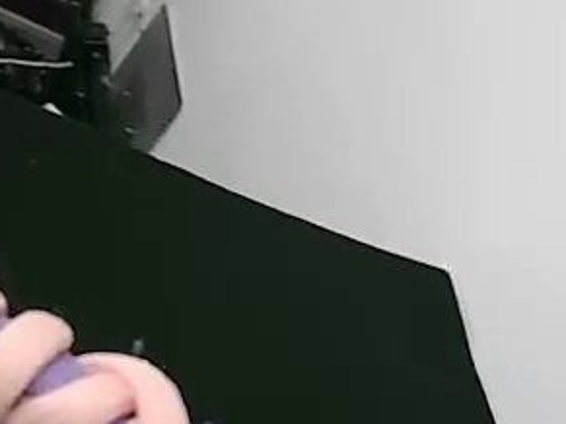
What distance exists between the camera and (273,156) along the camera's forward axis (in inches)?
45.07

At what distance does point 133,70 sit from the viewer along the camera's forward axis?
159.3 centimetres

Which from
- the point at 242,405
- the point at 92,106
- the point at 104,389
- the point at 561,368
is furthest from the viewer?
the point at 92,106

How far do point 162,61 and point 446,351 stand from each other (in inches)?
37.87

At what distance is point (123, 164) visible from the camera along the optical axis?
563 millimetres

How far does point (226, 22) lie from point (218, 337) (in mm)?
910

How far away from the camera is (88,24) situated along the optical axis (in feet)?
5.781

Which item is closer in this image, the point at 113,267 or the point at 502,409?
the point at 113,267

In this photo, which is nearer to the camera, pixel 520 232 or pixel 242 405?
pixel 242 405

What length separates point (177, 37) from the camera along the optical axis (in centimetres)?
147.9

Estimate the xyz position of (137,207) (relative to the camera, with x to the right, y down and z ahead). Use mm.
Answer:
(-90, -3, 545)

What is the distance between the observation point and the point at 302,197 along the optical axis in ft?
3.501

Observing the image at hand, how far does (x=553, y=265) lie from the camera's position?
2.447 ft

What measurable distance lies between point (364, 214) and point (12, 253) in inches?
21.90

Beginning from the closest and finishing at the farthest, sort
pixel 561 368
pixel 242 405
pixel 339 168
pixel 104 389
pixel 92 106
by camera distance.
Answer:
pixel 104 389
pixel 242 405
pixel 561 368
pixel 339 168
pixel 92 106

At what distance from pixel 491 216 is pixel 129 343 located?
17.59 inches

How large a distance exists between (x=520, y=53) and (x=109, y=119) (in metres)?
0.865

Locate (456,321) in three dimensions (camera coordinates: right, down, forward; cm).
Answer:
(13.8, 8.8, 70.6)

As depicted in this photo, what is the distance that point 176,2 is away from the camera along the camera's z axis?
4.965ft

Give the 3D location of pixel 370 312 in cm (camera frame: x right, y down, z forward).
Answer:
(6.3, 7.2, 63.5)

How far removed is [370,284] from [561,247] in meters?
0.189

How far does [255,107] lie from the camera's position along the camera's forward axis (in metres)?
1.214

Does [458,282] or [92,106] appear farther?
[92,106]
